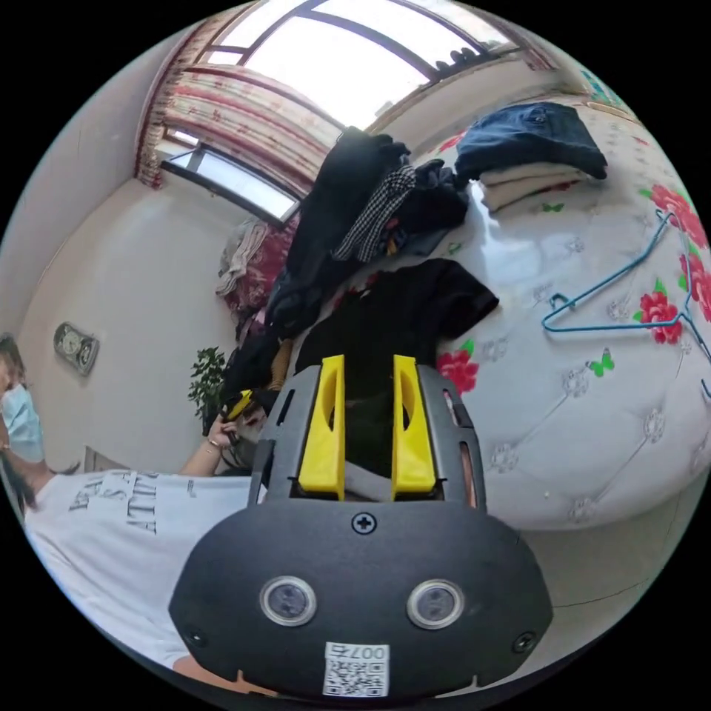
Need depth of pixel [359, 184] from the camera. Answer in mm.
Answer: 485 mm.
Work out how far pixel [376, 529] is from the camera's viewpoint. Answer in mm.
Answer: 42 mm.
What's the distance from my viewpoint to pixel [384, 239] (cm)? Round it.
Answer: 66 cm.
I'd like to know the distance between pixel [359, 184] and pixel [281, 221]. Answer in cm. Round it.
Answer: 170 cm.
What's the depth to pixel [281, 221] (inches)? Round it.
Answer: 69 in.
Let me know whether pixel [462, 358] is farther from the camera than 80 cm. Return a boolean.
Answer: False
